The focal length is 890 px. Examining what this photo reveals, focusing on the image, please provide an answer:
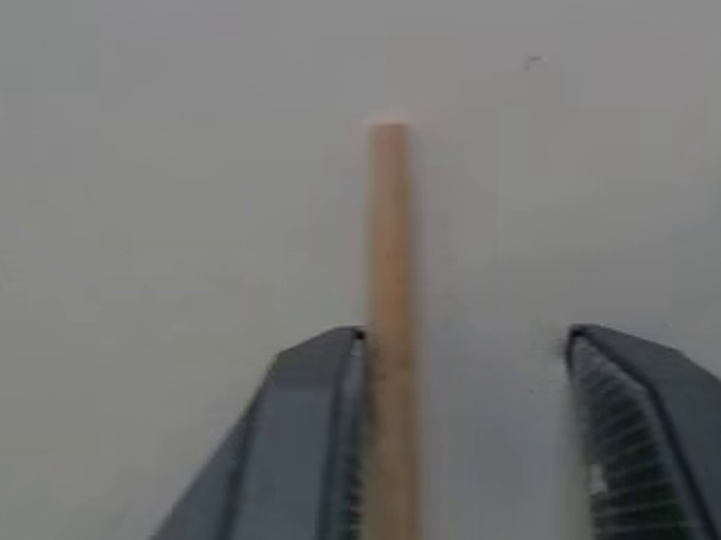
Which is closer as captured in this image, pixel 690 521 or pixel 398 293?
pixel 690 521

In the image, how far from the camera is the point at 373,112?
121 millimetres

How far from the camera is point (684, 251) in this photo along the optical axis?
113mm

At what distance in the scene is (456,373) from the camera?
112 mm

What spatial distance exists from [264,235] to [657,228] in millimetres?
52

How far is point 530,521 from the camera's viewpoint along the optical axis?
10.7 centimetres

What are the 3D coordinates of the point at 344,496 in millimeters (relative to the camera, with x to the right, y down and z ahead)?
(-1, 18, 70)

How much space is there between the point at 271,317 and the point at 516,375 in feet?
0.107

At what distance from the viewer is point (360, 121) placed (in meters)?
0.121

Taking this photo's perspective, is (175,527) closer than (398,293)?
Yes

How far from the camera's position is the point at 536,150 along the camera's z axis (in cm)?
11.8

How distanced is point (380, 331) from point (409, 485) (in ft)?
0.065

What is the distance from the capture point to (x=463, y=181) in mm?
118

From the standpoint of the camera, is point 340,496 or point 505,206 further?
point 505,206

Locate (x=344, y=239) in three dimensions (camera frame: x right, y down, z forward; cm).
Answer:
(-0.2, -0.4, 11.8)

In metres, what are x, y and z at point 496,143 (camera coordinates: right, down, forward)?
(0.018, -0.017, 0.118)

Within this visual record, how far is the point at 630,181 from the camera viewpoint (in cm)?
11.6

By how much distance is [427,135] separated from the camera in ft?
0.393

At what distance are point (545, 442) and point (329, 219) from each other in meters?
0.040
